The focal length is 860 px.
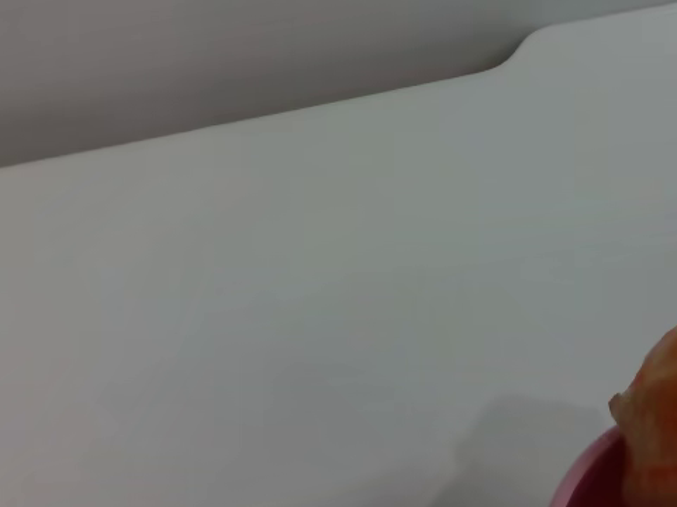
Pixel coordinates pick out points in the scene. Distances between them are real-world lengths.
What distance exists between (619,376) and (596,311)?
3.0 centimetres

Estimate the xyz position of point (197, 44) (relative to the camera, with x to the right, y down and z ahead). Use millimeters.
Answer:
(-60, -89, 363)

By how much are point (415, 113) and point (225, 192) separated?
10.8 cm

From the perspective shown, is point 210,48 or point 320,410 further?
point 210,48

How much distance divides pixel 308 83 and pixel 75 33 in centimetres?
12.0

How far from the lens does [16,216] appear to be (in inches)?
12.52

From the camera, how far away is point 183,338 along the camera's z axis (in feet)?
0.963

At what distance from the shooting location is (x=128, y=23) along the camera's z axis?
33.9cm

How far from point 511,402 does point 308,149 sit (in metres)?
0.141

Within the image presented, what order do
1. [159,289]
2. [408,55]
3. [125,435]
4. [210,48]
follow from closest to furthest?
[125,435] < [159,289] < [210,48] < [408,55]

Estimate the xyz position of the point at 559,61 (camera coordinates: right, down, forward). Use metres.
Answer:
(0.113, -0.099, 0.451)

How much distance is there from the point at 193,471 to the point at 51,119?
172mm

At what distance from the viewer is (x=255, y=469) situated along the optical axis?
265 millimetres

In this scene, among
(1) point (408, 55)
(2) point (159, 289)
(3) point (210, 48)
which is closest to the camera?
(2) point (159, 289)

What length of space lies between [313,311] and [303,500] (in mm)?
73

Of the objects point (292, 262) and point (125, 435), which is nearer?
point (125, 435)

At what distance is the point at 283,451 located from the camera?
0.271 m

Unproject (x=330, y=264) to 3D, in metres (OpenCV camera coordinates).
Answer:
(-0.003, 0.004, 0.329)

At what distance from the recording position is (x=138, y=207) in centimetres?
33.2

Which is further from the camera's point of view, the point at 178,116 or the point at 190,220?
the point at 178,116

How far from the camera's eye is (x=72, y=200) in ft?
1.076

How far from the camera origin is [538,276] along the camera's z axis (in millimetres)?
343

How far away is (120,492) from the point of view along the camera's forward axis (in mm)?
253
